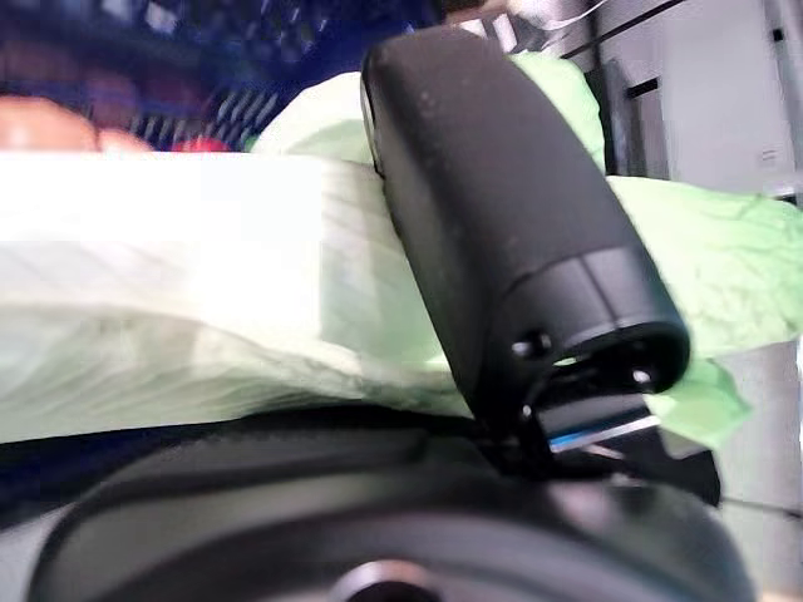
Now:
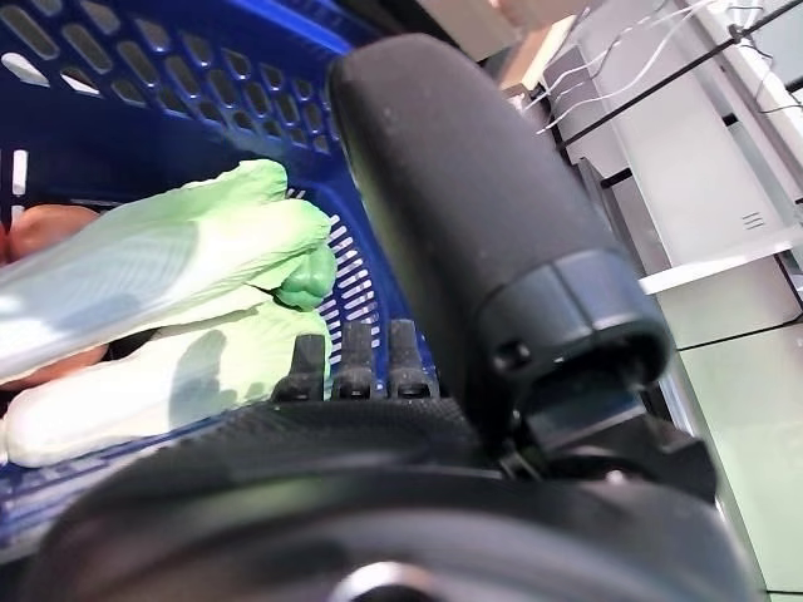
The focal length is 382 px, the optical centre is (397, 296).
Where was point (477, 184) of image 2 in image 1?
moved
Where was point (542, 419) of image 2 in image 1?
on the gripper
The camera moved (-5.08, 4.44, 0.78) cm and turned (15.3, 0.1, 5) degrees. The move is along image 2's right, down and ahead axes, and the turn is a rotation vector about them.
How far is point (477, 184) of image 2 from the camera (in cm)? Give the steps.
Match in image 1: it moved, so can't triangulate
Estimated depth ≈ 6.1 cm
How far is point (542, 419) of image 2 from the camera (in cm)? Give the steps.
Match in image 1: it moves with the camera, so can't triangulate
Estimated depth ≈ 5.6 cm
